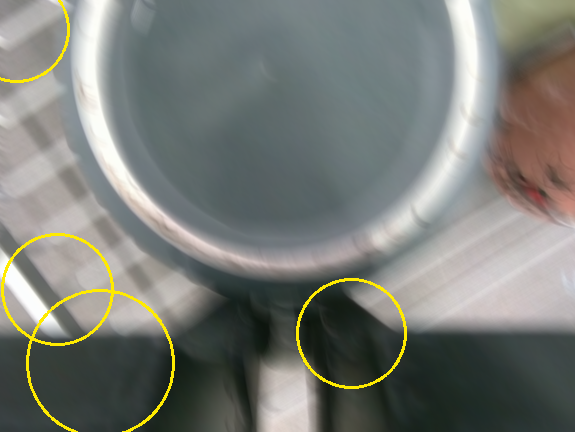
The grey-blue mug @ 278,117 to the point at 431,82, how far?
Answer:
Approximately 3.7 centimetres.
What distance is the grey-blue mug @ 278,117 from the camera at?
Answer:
Approximately 9.5 centimetres.
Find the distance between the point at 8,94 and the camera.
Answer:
Approximately 19.2 centimetres.
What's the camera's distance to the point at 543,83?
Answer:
Approximately 12.8 centimetres.
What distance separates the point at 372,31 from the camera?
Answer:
Approximately 9.1 centimetres.
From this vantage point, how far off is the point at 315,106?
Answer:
Approximately 9.5 centimetres.
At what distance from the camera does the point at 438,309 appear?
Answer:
Approximately 21.8 centimetres.
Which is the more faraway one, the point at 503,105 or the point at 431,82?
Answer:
The point at 503,105.
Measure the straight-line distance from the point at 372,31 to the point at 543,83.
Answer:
Approximately 7.5 centimetres.
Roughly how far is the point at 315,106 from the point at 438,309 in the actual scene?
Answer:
Approximately 16.6 centimetres.
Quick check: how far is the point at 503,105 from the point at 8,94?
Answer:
Approximately 22.5 centimetres.
